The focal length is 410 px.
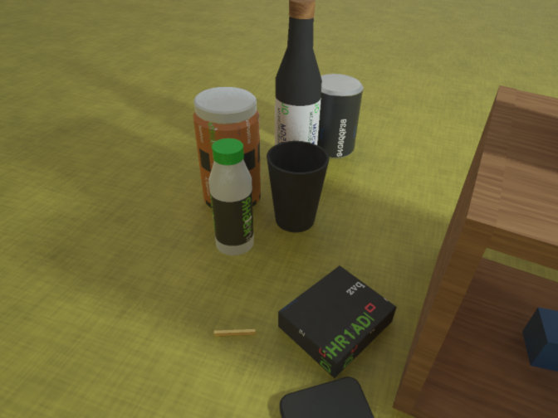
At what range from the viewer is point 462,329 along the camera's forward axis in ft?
1.238

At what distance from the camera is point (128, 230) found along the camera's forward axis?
1.653ft

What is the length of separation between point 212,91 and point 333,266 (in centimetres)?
24.4

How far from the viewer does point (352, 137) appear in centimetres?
62.1

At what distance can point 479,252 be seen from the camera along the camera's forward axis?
213 mm

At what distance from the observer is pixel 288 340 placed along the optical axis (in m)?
0.387

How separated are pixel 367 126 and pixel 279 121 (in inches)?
9.50

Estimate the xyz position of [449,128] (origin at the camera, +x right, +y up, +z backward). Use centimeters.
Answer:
(31.2, 14.8, -72.6)

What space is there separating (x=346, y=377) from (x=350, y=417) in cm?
3.3

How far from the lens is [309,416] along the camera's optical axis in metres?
0.324

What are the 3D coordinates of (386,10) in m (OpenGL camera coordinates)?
(0.373, 0.686, -1.389)

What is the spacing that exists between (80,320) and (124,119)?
16.29 inches

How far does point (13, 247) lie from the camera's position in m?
0.481

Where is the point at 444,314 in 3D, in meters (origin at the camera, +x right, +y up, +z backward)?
(0.104, -0.066, -0.250)

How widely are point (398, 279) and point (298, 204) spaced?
140 millimetres

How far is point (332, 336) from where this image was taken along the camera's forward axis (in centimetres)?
36.1

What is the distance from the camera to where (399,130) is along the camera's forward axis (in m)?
0.714
